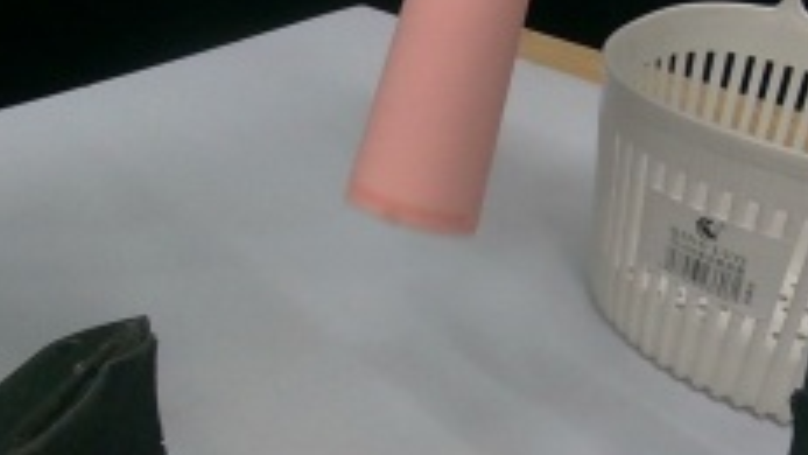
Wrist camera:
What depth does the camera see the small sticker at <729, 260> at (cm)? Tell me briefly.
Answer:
In camera coordinates, the small sticker at <729, 260> has a depth of 23.3cm.
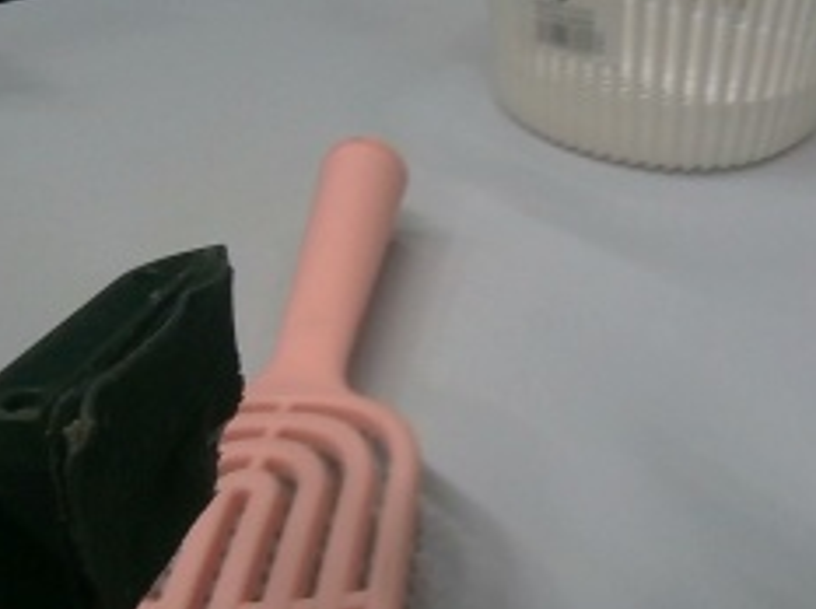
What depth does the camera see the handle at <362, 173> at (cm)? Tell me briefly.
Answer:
In camera coordinates, the handle at <362, 173> has a depth of 24.4cm.
